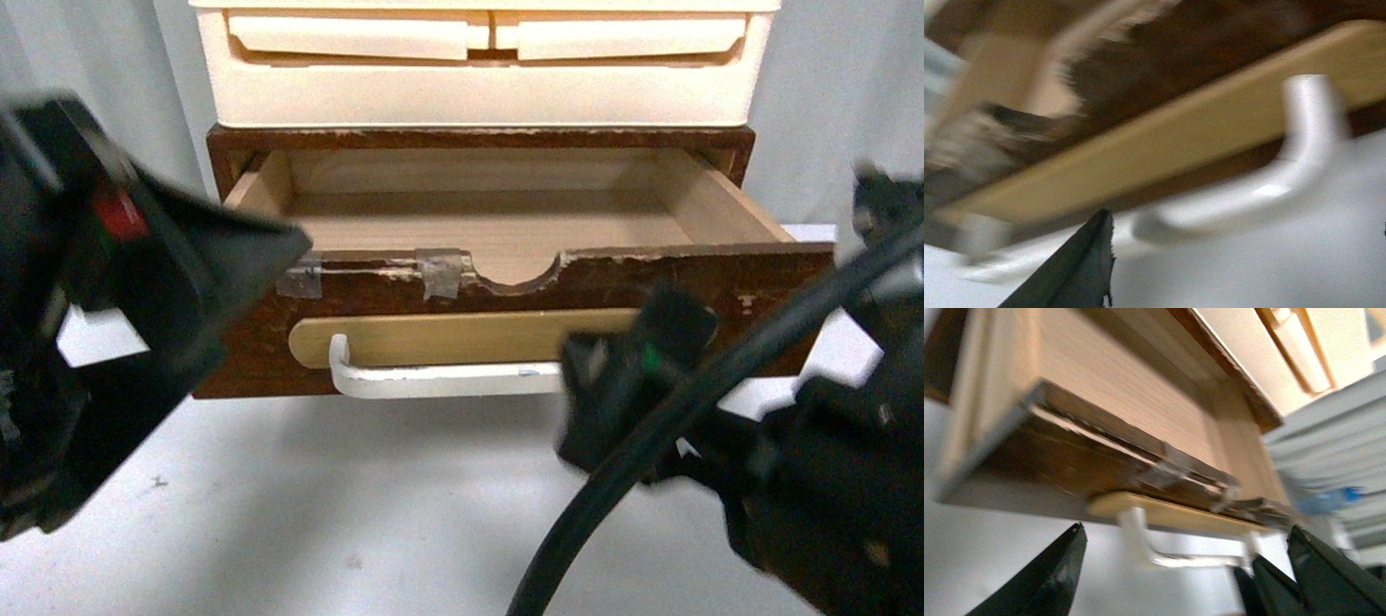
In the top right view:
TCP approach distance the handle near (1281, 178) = 1.0 centimetres
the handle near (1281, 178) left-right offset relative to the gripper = right by 1.4 centimetres
